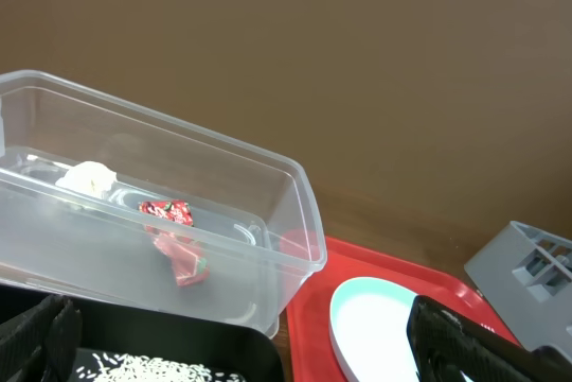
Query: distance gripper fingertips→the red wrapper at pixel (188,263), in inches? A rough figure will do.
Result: I estimate 6 inches.
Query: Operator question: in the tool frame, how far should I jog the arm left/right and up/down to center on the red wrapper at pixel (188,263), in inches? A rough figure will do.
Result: You'd move 2 inches to the left and 3 inches down.
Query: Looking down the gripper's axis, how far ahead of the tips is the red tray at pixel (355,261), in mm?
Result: Roughly 297 millimeters.
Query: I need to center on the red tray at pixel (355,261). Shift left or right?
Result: Right!
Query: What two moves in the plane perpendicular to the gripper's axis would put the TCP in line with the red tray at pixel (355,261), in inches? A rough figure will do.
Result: The sideways and vertical offset from the gripper's axis to the red tray at pixel (355,261) is 6 inches to the right and 8 inches down.
